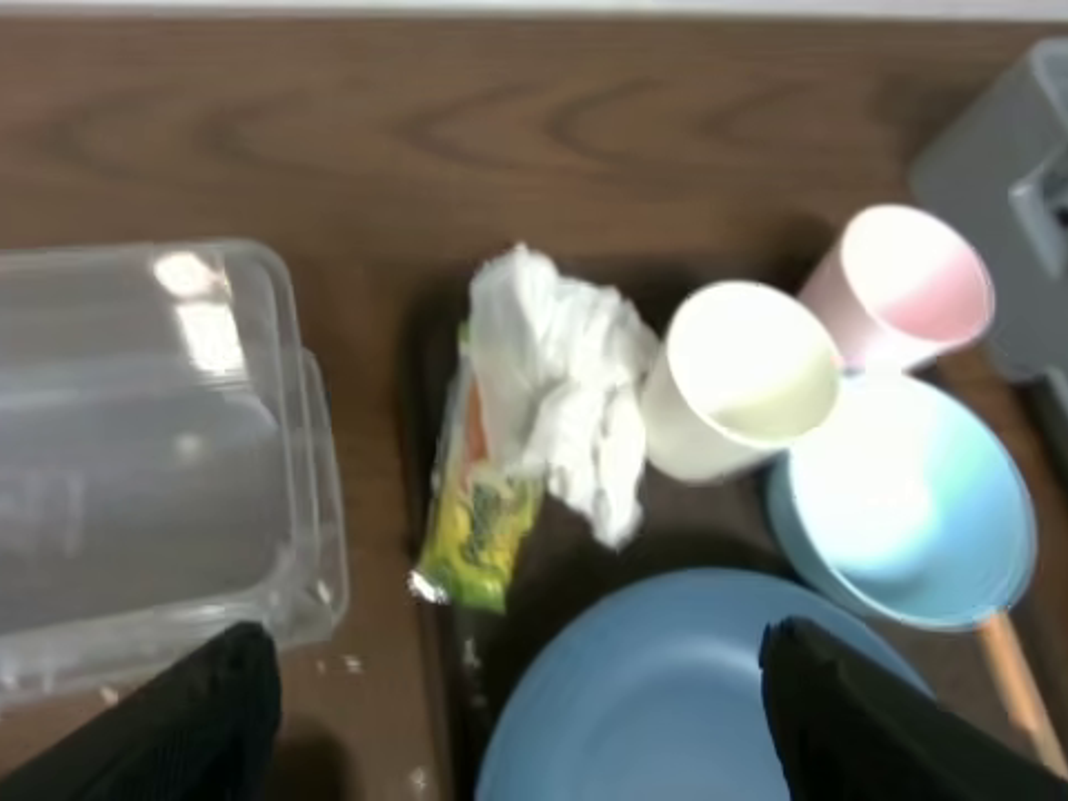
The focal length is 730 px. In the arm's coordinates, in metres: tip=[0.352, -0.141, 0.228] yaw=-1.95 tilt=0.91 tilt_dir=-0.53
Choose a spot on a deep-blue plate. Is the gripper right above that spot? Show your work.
Deep-blue plate: pixel (635, 715)
Spot straight below the gripper: (408, 713)
Gap right in the image ~ 0.097 m
Gap up in the image ~ 0.000 m
Image right, in the arm's axes = (cos(yaw), sin(yaw)) = (cos(-1.95), sin(-1.95)) = (-0.370, -0.929)
Image up, in the arm's axes = (-sin(yaw), cos(yaw)) = (0.929, -0.370)
Move = gap right * image right + gap up * image up = 0.097 * (-0.370, -0.929) + 0.000 * (0.929, -0.370) = (-0.036, -0.090) m
Goal = tip + move = (0.352, -0.141) + (-0.036, -0.090) = (0.316, -0.231) m
Length of the move = sqrt((-0.036)**2 + (-0.090)**2) = 0.097 m
Lined up (within 0.02 m)? 0.097 >= 0.02, so no
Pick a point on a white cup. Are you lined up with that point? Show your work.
White cup: pixel (744, 379)
Spot straight below the gripper: (408, 713)
Gap right in the image ~ 0.141 m
Gap up in the image ~ 0.141 m
Image right, in the arm's axes = (cos(yaw), sin(yaw)) = (cos(-1.95), sin(-1.95)) = (-0.370, -0.929)
Image up, in the arm's axes = (-sin(yaw), cos(yaw)) = (0.929, -0.370)
Move = gap right * image right + gap up * image up = 0.141 * (-0.370, -0.929) + 0.141 * (0.929, -0.370) = (0.079, -0.183) m
Goal = tip + move = (0.352, -0.141) + (0.079, -0.183) = (0.431, -0.324) m
Length of the move = sqrt(0.079**2 + (-0.183)**2) = 0.199 m
Lined up (within 0.02 m)? 0.199 >= 0.02, so no
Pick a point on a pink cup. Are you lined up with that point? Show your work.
Pink cup: pixel (897, 292)
Spot straight below the gripper: (408, 713)
Gap right in the image ~ 0.232 m
Gap up in the image ~ 0.199 m
Image right, in the arm's axes = (cos(yaw), sin(yaw)) = (cos(-1.95), sin(-1.95)) = (-0.370, -0.929)
Image up, in the arm's axes = (-sin(yaw), cos(yaw)) = (0.929, -0.370)
Move = gap right * image right + gap up * image up = 0.232 * (-0.370, -0.929) + 0.199 * (0.929, -0.370) = (0.099, -0.289) m
Goal = tip + move = (0.352, -0.141) + (0.099, -0.289) = (0.451, -0.430) m
Length of the move = sqrt(0.099**2 + (-0.289)**2) = 0.305 m
Lined up (within 0.02 m)? 0.305 >= 0.02, so no
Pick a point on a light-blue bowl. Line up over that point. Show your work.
Light-blue bowl: pixel (897, 492)
Spot straight below the gripper: (408, 713)
Gap right in the image ~ 0.245 m
Gap up in the image ~ 0.107 m
Image right, in the arm's axes = (cos(yaw), sin(yaw)) = (cos(-1.95), sin(-1.95)) = (-0.370, -0.929)
Image up, in the arm's axes = (-sin(yaw), cos(yaw)) = (0.929, -0.370)
Move = gap right * image right + gap up * image up = 0.245 * (-0.370, -0.929) + 0.107 * (0.929, -0.370) = (0.009, -0.267) m
Goal = tip + move = (0.352, -0.141) + (0.009, -0.267) = (0.361, -0.408) m
Length of the move = sqrt(0.009**2 + (-0.267)**2) = 0.267 m
Already lined up (within 0.02 m)? 0.267 >= 0.02, so no
